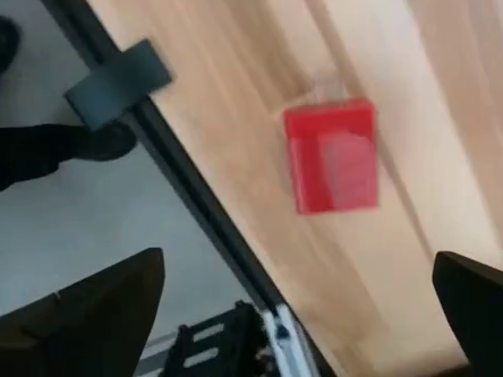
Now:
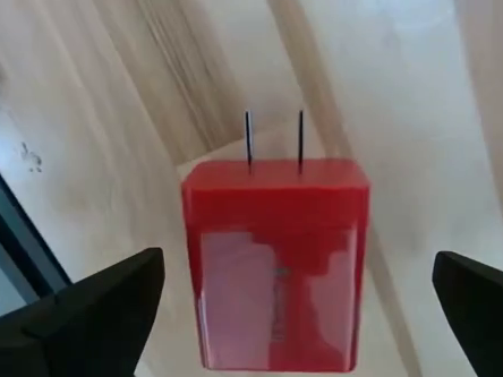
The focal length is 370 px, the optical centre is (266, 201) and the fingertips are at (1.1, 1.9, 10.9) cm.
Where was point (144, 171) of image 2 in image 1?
[253, 120]
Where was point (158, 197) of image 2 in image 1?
[260, 134]
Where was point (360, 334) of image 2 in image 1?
[380, 188]
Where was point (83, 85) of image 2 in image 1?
[219, 77]
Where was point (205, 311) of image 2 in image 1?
[298, 181]
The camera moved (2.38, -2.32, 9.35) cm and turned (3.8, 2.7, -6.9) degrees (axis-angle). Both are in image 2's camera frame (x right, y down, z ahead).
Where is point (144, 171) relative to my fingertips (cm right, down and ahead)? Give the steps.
Same point in image 1: (253, 120)
Lens distortion: small
With the camera's turn undone = (253, 120) rotated by (-3.8, -2.7, 6.9) degrees = (244, 143)
Shift in x = 244 − 144 = 100 px
Pixels from centre = 244 − 266 = -22 px
Depth = (focal length × move right − pixels from centre × move ahead) / shift = (370 × 2.38 − (-22) × 9.35) / 100 = (880.6 − (-205.7)) / 100 = 1086.3 / 100 = 10.9 cm
Right of the camera = (x − centre x) × depth / focal length = (144 − 266) × 10.9 / 370 = -3.6 cm
Down from the camera = (y − centre y) × depth / focal length = (171 − 201) × 10.9 / 370 = -0.9 cm
Offset = (right, down, depth) − fingertips = (-3.6, -0.9, 10.9) − (1.1, 1.9, 10.9) = (-4.7, -2.8, 0.0) cm
Would the fingertips close on that exact spot? no
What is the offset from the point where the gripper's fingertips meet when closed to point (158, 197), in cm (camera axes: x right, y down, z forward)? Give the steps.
Same point in image 1: (260, 134)
Lens distortion: small
With the camera's turn undone = (260, 134) rotated by (-3.8, -2.7, 6.9) degrees = (249, 158)
Shift in x = 249 − 158 = 91 px
Pixels from centre = 249 − 266 = -17 px
Depth = (focal length × move right − pixels from centre × move ahead) / shift = (370 × 2.38 − (-17) × 9.35) / 91 = (880.6 − (-158.95)) / 91 = 1039.55 / 91 = 11.4 cm
Right of the camera = (x − centre x) × depth / focal length = (158 − 266) × 11.4 / 370 = -3.3 cm
Down from the camera = (y − centre y) × depth / focal length = (197 − 201) × 11.4 / 370 = -0.1 cm
Offset = (right, down, depth) − fingertips = (-3.3, -0.1, 11.4) − (1.1, 1.9, 10.9) = (-4.4, -2.0, 0.5) cm
Would the fingertips close on that exact spot? maybe
